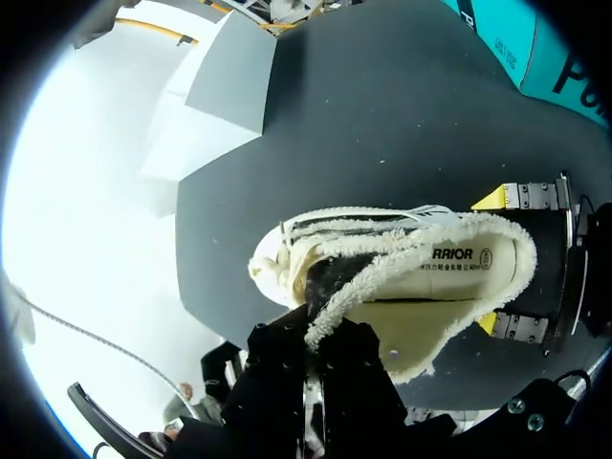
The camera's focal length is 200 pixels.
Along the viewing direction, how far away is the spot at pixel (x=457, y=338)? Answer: Roughly 0.143m
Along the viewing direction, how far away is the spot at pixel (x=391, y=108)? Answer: Roughly 0.182m
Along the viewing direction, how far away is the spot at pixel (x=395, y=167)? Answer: Roughly 0.185m
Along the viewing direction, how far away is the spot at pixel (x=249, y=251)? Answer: Roughly 0.302m
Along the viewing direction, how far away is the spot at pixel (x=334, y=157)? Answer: Roughly 0.223m
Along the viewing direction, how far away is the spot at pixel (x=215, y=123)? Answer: Roughly 0.233m
